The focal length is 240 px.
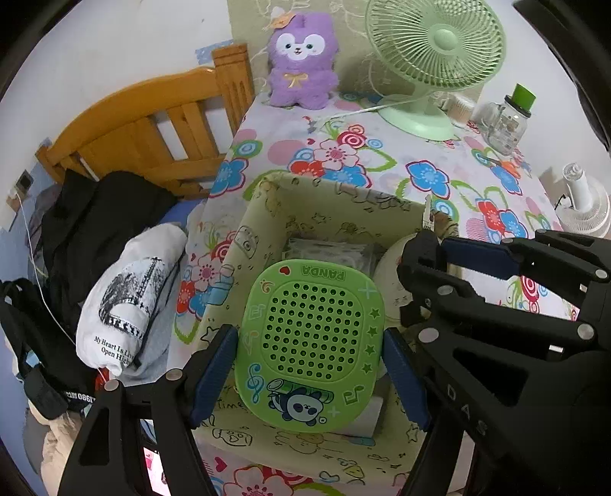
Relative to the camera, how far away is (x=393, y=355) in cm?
9.6

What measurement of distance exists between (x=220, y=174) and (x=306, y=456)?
351mm

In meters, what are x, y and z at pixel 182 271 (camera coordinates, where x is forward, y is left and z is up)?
(0.456, 0.271, -0.011)

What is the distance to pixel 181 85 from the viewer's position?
35.6 cm

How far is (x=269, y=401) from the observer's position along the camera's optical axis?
102 millimetres

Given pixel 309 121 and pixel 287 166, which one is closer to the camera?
pixel 287 166

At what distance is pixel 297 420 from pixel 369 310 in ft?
0.222

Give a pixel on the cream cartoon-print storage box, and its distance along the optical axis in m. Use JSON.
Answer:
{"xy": [332, 214], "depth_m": 0.193}

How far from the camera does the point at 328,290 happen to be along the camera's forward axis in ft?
0.395

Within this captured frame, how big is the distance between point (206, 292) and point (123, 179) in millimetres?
669

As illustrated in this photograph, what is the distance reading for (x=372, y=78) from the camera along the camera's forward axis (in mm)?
396

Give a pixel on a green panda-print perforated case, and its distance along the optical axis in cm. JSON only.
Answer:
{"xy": [311, 342], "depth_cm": 11.2}

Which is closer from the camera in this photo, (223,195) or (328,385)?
(328,385)

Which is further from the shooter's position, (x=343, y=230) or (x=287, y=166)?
(x=287, y=166)

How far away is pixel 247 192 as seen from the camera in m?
0.297

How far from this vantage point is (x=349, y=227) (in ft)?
0.663

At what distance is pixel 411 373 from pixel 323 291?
63 millimetres

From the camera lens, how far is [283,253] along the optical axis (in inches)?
8.66

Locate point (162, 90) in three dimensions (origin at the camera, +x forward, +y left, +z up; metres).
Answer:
(0.355, 0.346, 0.418)
